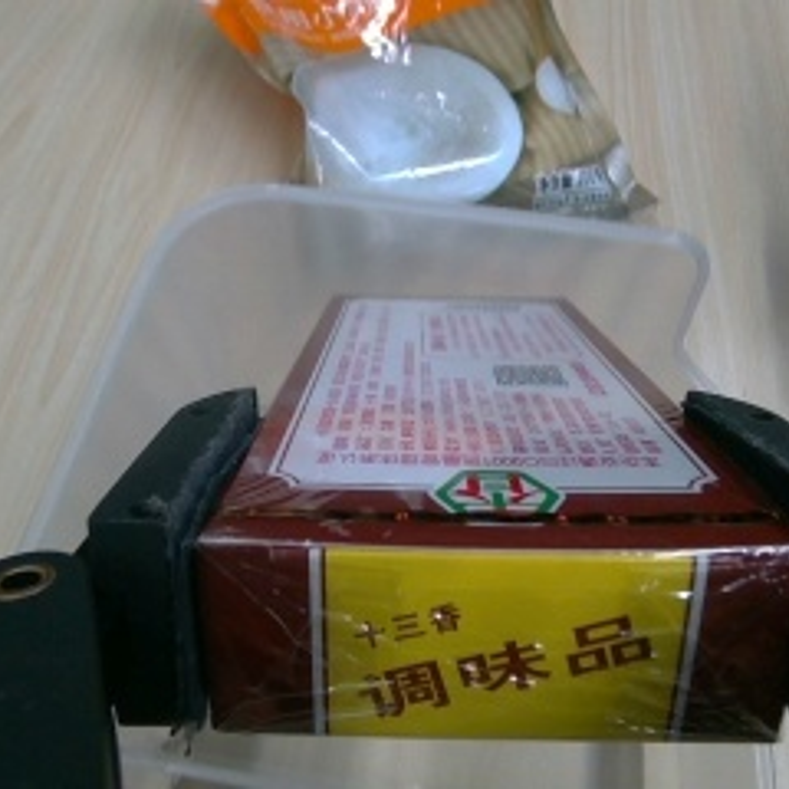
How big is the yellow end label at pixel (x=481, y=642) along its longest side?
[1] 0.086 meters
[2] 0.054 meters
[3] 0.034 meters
[3] 0.034 meters
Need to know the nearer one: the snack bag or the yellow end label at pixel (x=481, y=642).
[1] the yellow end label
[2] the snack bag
[1] the yellow end label
